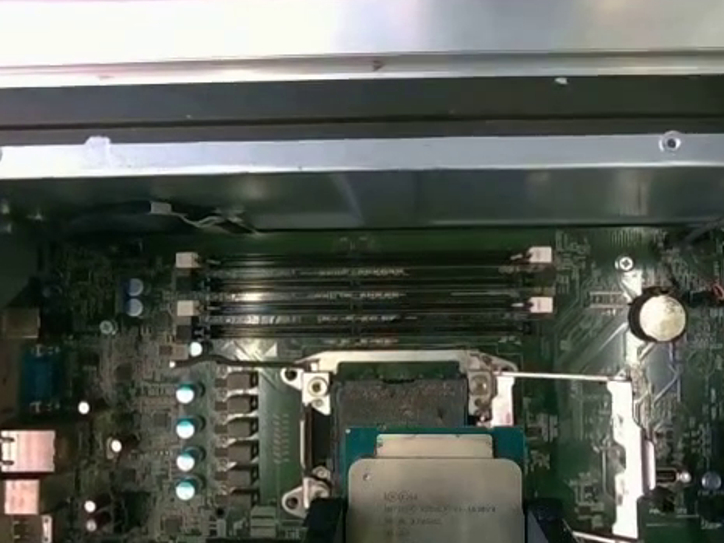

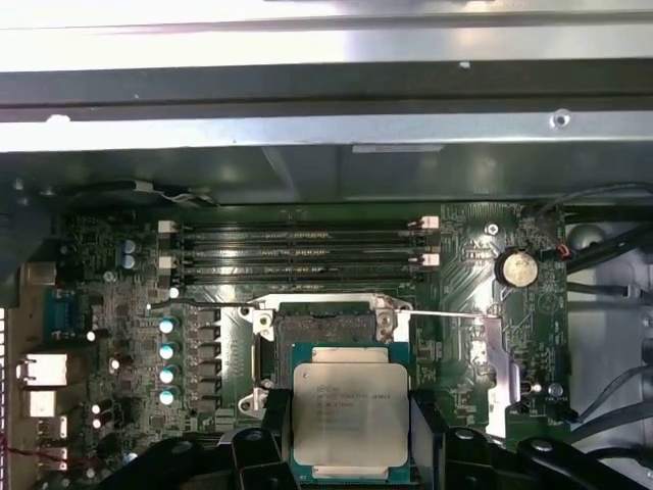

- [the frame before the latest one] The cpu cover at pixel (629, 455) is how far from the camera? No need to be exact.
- 22 centimetres
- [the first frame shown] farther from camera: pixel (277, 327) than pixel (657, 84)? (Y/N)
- Y
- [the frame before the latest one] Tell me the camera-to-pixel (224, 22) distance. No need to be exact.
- 30 centimetres
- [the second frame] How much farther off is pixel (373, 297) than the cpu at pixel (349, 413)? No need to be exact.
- 9 centimetres
